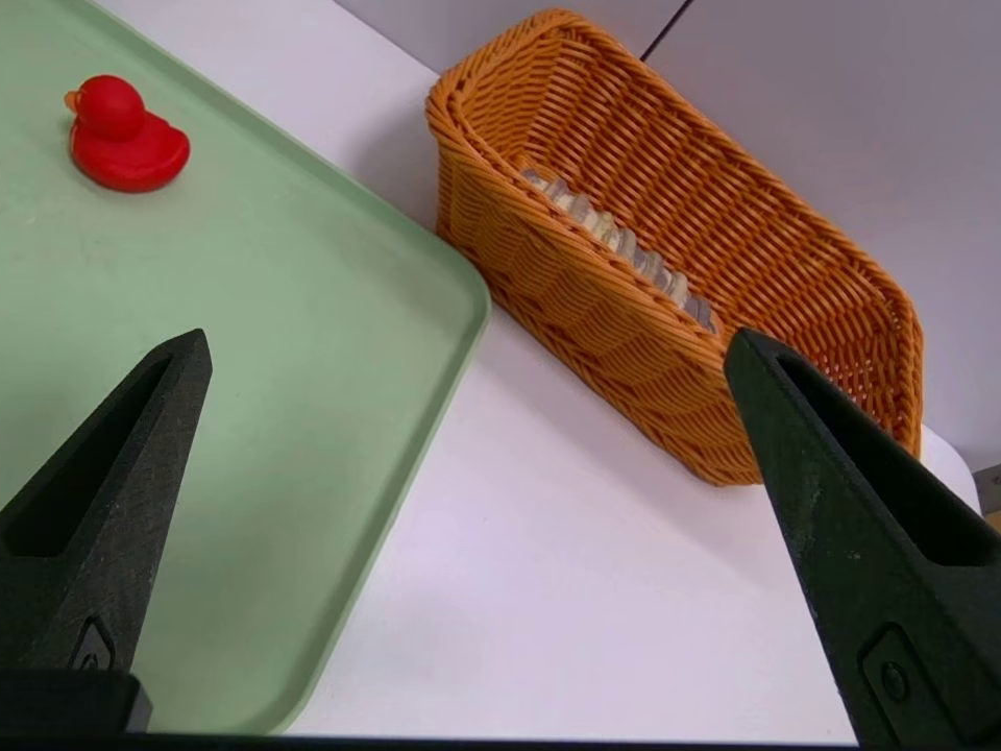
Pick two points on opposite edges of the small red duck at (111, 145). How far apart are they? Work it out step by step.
Real size: about 3.8 cm
Edge pixels: (86, 173), (145, 108)
Size in pixels = sqrt((145 - 86)^2 + (173 - 108)^2) = 88 px
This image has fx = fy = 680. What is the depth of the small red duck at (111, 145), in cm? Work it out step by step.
Distance = focal length * real size / size in pixels = 680 * 3.8 / 88 = 29.4 cm
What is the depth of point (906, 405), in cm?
34.1
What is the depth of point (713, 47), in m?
0.399
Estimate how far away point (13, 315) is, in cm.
26.0
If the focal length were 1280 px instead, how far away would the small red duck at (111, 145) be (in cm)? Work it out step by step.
Distance = focal length * real size / size in pixels = 1280 * 3.8 / 88 = 55.3 cm
